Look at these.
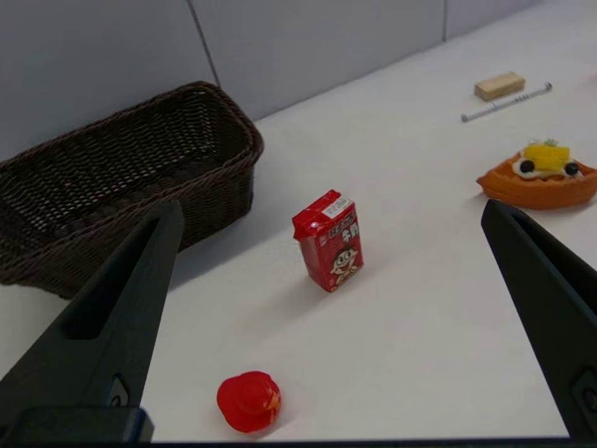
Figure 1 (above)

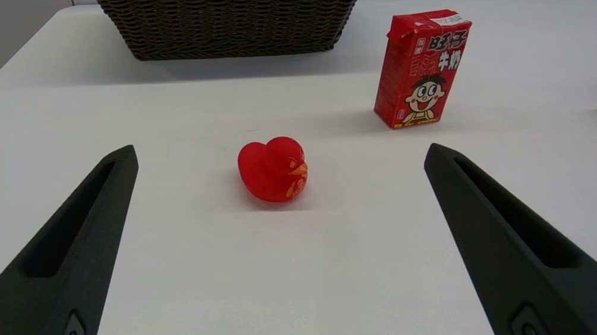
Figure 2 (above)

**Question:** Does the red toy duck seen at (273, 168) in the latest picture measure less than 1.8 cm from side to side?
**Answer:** no

